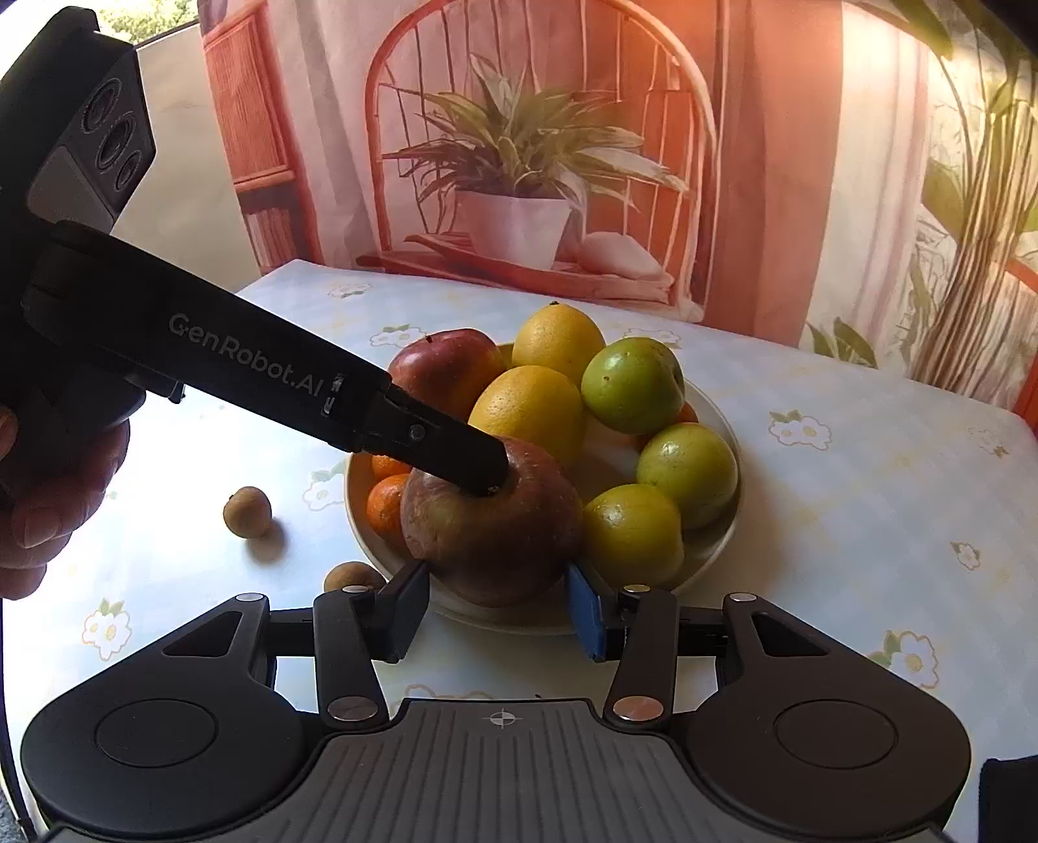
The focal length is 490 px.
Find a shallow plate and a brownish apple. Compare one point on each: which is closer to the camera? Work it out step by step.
Shallow plate: at (607, 463), depth ≈ 25.1 cm
Brownish apple: at (503, 548), depth ≈ 12.9 cm
Compare the depths: 12.9 < 25.1
Closer: brownish apple
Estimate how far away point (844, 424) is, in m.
0.264
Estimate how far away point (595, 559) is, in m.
0.174
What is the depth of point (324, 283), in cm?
49.7
